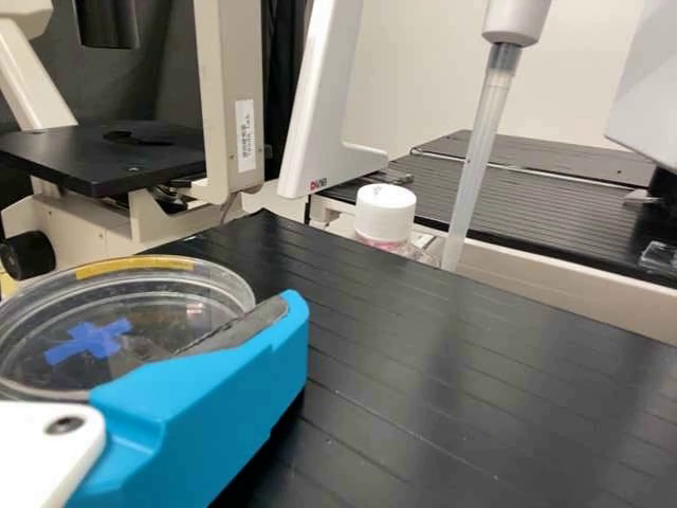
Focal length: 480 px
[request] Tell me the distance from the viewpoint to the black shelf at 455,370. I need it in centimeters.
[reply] Around 19.2 cm.
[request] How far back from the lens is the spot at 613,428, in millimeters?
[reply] I'd say 168 mm.
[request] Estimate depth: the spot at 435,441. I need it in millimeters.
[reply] Somewhere near 158 mm.
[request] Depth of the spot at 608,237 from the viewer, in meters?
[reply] Maybe 0.329 m.
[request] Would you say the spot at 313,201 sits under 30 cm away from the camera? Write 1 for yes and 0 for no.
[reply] 0
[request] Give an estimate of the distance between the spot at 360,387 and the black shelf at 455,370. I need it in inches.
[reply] That's roughly 1.6 in.
